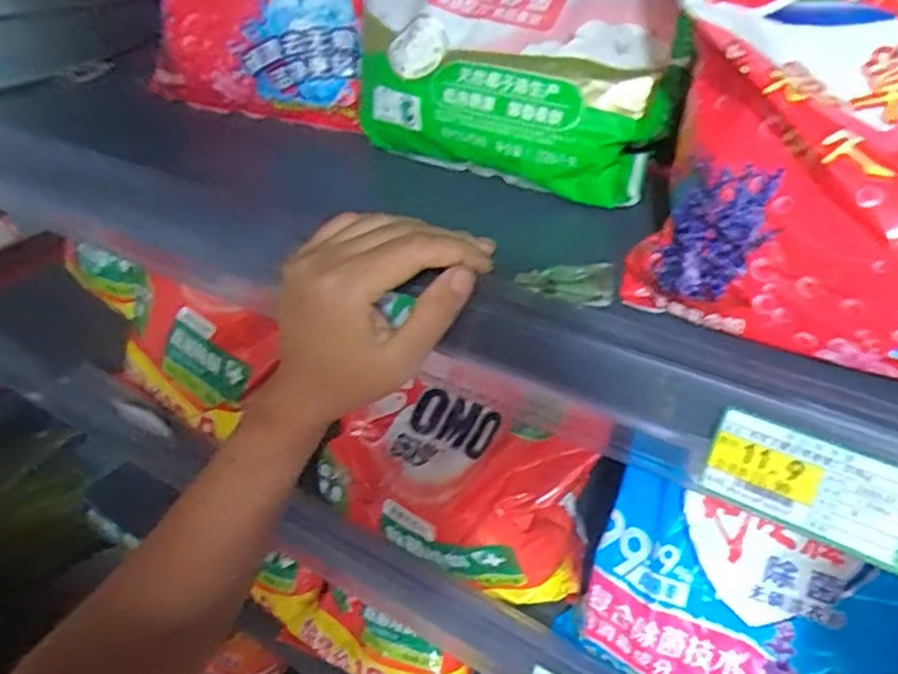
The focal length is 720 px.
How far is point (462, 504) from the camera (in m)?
0.537
